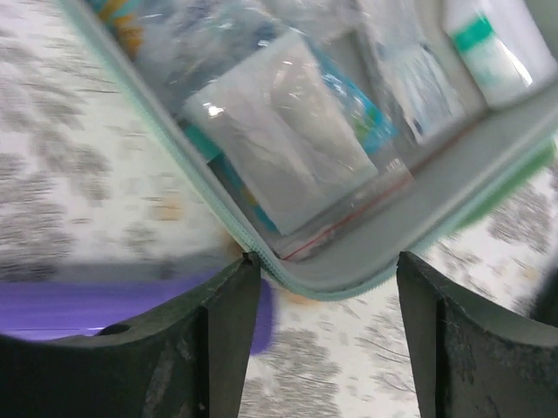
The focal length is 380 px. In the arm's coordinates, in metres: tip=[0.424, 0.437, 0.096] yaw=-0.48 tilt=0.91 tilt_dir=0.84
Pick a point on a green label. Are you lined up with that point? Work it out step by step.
Green label: pixel (477, 32)
Where the gripper would land if lowered straight down: (295, 246)
Gap right in the picture ≈ 0.113 m
Gap up in the picture ≈ 0.129 m
Picture right, in the arm's axes = (cos(yaw), sin(yaw)) = (cos(-0.48), sin(-0.48)) = (0.887, -0.462)
Picture up, in the arm's axes = (-sin(yaw), cos(yaw)) = (0.462, 0.887)
Move = gap right · picture right + gap up · picture up = 0.113 · (0.887, -0.462) + 0.129 · (0.462, 0.887) = (0.160, 0.062) m
Goal = tip + move = (0.424, 0.437) + (0.160, 0.062) = (0.584, 0.499) m
Distance to move = √(0.160² + 0.062²) = 0.172 m
Lined up (within 0.02 m)? 0.172 ≥ 0.02, so no
